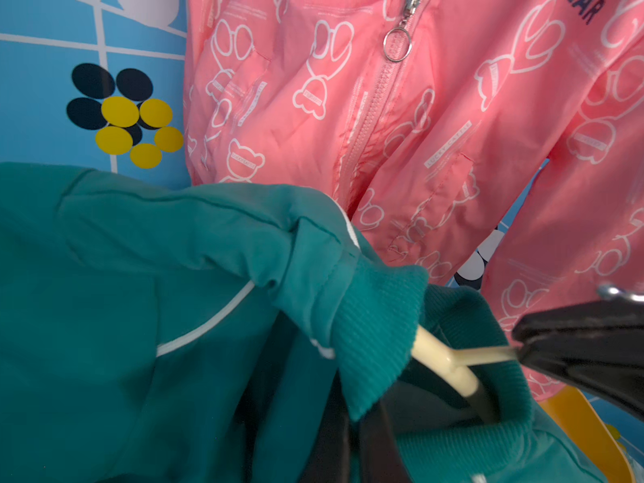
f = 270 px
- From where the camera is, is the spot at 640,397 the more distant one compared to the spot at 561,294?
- No
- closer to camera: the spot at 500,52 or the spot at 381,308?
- The spot at 381,308
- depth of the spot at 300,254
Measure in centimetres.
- 8.8 cm
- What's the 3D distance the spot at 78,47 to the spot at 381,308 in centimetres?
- 39.4 cm
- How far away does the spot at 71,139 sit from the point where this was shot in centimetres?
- 33.6 cm
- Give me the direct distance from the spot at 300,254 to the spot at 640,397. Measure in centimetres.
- 11.7 cm
